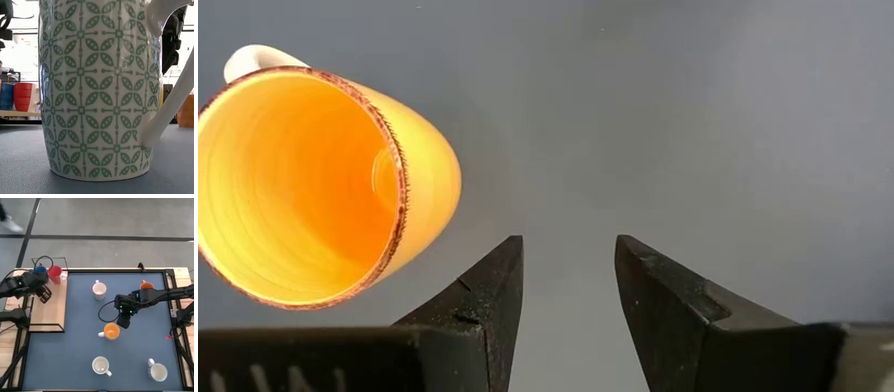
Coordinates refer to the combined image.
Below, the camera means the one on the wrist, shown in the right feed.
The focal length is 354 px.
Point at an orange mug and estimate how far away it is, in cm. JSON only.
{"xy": [307, 187], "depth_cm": 16.9}
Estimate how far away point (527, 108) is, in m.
0.219
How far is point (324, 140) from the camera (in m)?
0.171
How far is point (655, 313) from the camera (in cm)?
8.0
